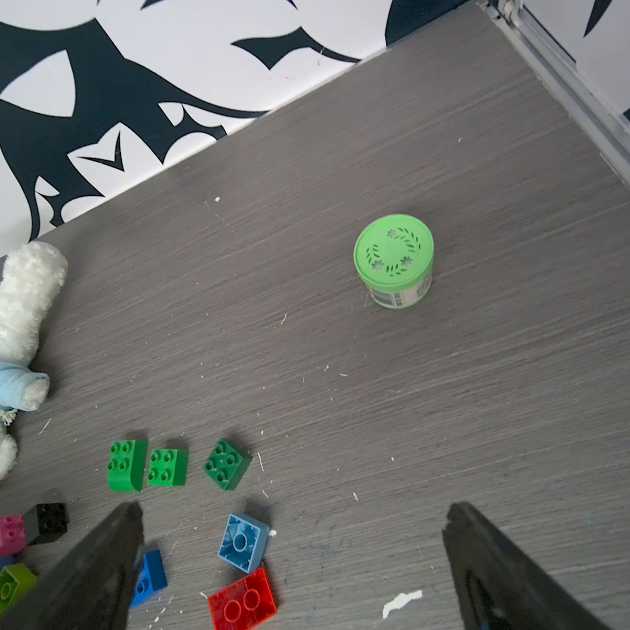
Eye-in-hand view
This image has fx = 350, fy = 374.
[request] To aim the TCP right at the blue brick at (247, 534), is that up or down in the image?
a) down
b) up
[reply] a)
[request] Please estimate the fingertips' distance from the green brick at (125, 469).
a) 12 cm
b) 57 cm
c) 20 cm
d) 34 cm
[reply] d)
[request] Can you see if the blue brick at (247, 534) is left of the fingertips?
a) Yes
b) No
[reply] a)
[request] The blue brick at (247, 534): still ahead of the fingertips after they advance 29 cm in the direction they face?
a) No
b) Yes
[reply] a)
